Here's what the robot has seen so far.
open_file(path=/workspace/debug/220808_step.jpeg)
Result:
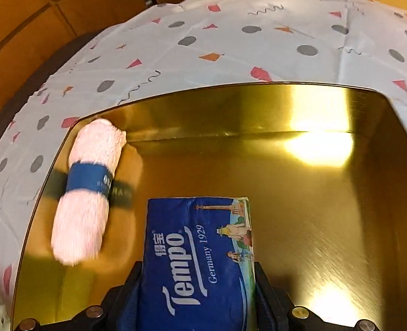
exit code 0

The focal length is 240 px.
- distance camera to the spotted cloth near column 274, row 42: 11.1 inches
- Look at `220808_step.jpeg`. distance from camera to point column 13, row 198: 9.8 inches
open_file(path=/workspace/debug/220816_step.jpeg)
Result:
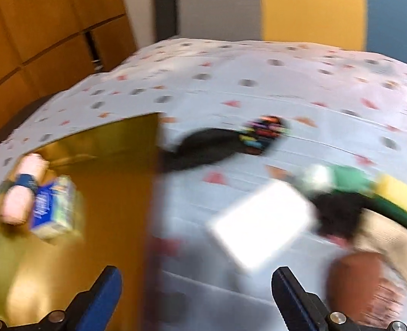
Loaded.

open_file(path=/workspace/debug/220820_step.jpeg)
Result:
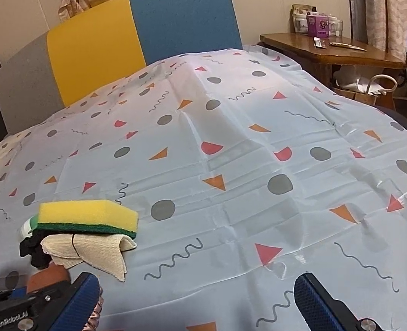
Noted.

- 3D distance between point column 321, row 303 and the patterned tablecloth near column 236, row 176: 8.6 inches
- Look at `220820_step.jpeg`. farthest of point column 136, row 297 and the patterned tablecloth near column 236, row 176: the patterned tablecloth near column 236, row 176
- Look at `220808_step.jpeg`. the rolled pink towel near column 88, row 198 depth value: 6.3 inches
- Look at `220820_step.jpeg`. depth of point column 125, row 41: 30.4 inches
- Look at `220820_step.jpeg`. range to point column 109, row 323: 6.6 inches
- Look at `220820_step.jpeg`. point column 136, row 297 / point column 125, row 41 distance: 34.3 inches
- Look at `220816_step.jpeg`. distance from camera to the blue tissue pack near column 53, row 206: 9.4 inches
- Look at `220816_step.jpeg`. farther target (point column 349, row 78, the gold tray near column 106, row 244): point column 349, row 78
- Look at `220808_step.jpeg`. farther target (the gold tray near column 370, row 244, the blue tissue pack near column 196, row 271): the gold tray
